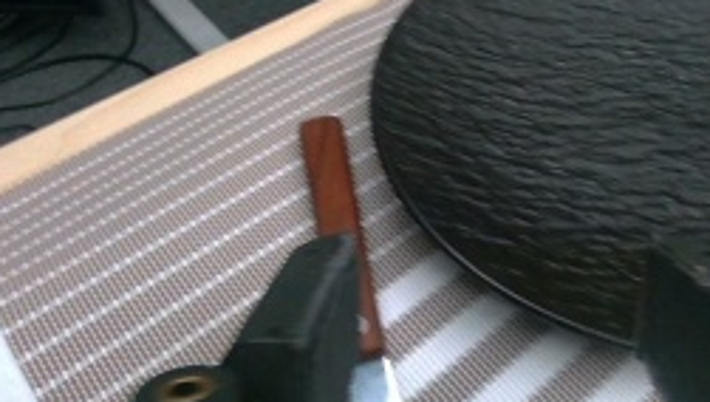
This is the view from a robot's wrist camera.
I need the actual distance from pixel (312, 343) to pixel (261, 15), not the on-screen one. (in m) 1.44 m or so.
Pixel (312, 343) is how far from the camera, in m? I'd estimate 0.07 m.
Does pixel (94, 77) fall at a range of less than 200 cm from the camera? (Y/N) Y
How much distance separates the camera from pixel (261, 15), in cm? It's about 143 cm away.
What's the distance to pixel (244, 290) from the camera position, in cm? I'd estimate 20 cm.
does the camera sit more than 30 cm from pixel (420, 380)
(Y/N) N
